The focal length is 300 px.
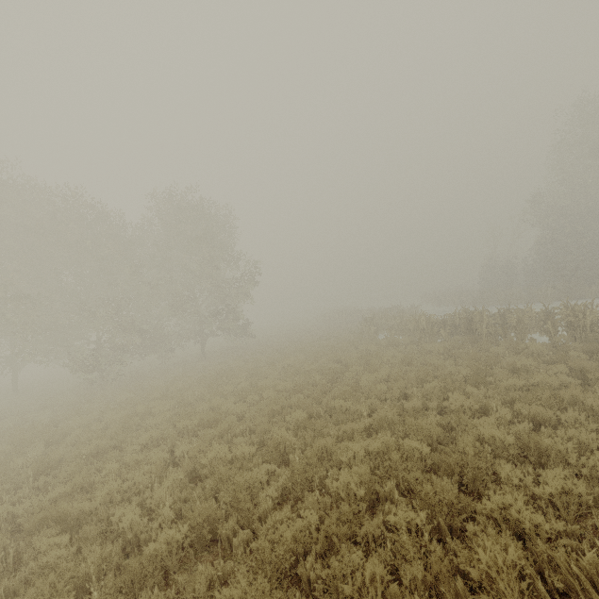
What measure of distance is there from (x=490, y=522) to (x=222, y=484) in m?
4.79

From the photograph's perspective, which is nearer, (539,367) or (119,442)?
(119,442)

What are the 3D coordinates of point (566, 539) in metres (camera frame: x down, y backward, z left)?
(3.17, -3.98, -3.52)

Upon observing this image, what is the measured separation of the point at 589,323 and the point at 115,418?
19.5 m

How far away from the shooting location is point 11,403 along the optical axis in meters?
19.9

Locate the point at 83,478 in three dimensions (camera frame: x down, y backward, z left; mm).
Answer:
(4371, -7357, 5259)

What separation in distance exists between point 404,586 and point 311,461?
9.08 feet

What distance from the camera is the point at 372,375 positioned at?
38.1 ft

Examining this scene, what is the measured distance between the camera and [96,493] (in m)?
6.66

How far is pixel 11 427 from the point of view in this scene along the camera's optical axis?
13.0 meters

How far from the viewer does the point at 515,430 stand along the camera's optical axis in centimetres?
653

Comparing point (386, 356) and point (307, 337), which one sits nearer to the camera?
point (386, 356)

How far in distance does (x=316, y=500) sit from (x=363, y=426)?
2617 millimetres

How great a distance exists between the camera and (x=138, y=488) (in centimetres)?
681

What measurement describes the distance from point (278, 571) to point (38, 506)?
6.02 m

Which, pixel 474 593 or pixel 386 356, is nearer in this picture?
pixel 474 593

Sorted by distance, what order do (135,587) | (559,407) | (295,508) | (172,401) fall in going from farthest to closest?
(172,401) > (559,407) > (295,508) > (135,587)

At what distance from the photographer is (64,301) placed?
20602 mm

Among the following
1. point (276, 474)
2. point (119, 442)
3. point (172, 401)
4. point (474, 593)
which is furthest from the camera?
point (172, 401)

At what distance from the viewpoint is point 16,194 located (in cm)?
2023

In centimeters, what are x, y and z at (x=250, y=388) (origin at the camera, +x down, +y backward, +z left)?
(406, -1378, 224)

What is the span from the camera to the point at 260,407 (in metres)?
10.8
